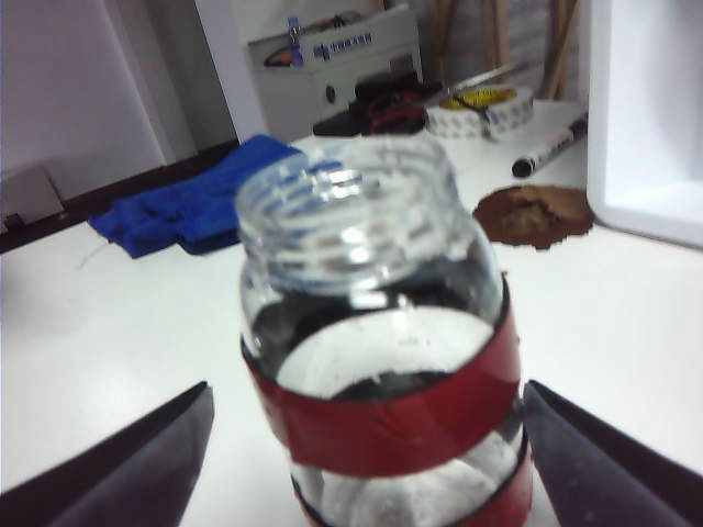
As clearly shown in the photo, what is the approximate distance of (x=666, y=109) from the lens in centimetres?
28.5

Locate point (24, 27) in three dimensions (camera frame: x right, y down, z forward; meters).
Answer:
(-2.137, -1.505, 3.192)

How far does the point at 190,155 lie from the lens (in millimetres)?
4048

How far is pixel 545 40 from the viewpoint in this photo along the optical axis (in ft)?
7.731

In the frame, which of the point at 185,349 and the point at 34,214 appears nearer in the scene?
the point at 185,349

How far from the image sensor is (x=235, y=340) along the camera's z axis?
0.289m

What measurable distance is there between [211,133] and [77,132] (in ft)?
3.191

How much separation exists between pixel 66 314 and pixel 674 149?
418 mm

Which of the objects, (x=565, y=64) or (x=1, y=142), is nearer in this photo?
(x=565, y=64)

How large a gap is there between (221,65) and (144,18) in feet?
6.192

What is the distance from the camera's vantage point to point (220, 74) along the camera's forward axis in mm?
2218

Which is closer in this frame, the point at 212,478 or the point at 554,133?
the point at 212,478

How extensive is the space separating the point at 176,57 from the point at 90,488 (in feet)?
13.849

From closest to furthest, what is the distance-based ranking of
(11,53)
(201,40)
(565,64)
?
(565,64) → (11,53) → (201,40)

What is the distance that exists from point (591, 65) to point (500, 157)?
19.6 centimetres

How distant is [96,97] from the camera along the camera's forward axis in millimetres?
3552

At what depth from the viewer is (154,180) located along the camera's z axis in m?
3.736

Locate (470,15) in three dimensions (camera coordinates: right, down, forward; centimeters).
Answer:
(47.1, -102.9, 209.5)

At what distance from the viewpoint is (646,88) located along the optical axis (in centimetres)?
27.7

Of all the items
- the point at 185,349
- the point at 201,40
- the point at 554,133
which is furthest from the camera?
the point at 201,40

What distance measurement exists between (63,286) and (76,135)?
3726 mm

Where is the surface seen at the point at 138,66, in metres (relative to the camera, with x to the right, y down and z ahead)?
(-1.584, -1.420, 3.636)

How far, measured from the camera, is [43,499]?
2.55 inches
